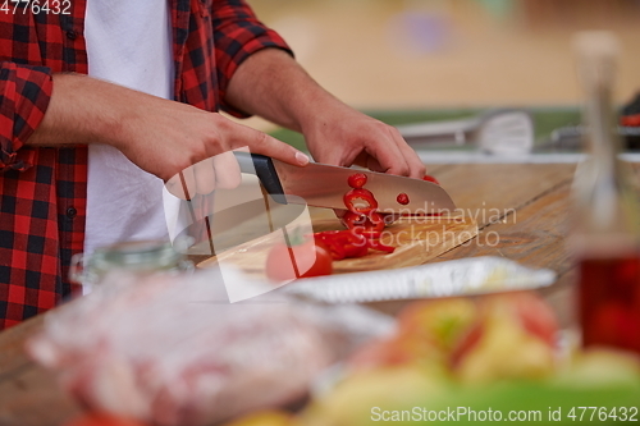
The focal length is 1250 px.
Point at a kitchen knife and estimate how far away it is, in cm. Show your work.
Position in the image: (337, 186)
Opposite edges: (242, 170), (455, 206)
Apparent size = sqrt((455 - 242)^2 + (206 - 170)^2) = 216 px
Physical size ≈ 22.1 cm
Depth = focal length * physical size / apparent size = 1250 * 22.1 / 216 = 127.9 cm
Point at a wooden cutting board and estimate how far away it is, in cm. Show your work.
Position in the image: (400, 237)
Opposite edges: (197, 265), (476, 234)
Apparent size = sqrt((476 - 197)^2 + (265 - 234)^2) = 281 px
Physical size ≈ 27.6 cm
Depth = focal length * physical size / apparent size = 1250 * 27.6 / 281 = 122.8 cm
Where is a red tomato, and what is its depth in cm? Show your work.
Position in the image: (298, 257)
Opposite edges: (266, 265), (330, 257)
Apparent size = sqrt((330 - 266)^2 + (265 - 257)^2) = 64 px
Physical size ≈ 5.7 cm
Depth = focal length * physical size / apparent size = 1250 * 5.7 / 64 = 111.3 cm
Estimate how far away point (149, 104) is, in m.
1.180
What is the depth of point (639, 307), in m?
0.779
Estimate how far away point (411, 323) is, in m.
0.805
